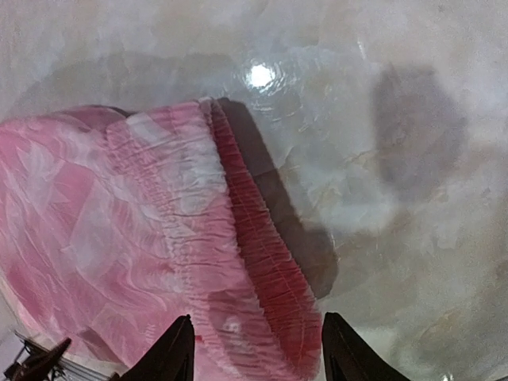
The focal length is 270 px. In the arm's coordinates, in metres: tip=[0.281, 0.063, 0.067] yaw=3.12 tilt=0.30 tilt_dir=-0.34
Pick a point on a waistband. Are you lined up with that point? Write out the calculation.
Waistband: pixel (246, 238)
Where the gripper would land: (264, 313)
Offset right in the picture ~ -0.018 m
Offset up in the picture ~ 0.014 m
Picture right, in the arm's axes = (cos(yaw), sin(yaw)) = (cos(3.12), sin(3.12)) = (-1.000, 0.022)
Picture up, in the arm's axes = (-sin(yaw), cos(yaw)) = (-0.022, -1.000)
Move = offset right * picture right + offset up * picture up = -0.018 * (-1.000, 0.022) + 0.014 * (-0.022, -1.000) = (0.018, -0.014) m
New position = tip + move = (0.281, 0.063) + (0.018, -0.014) = (0.299, 0.049) m
Length of the move = sqrt(0.018**2 + (-0.014)**2) = 0.023 m
Lined up (within 0.02 m)? 0.023 >= 0.02, so no
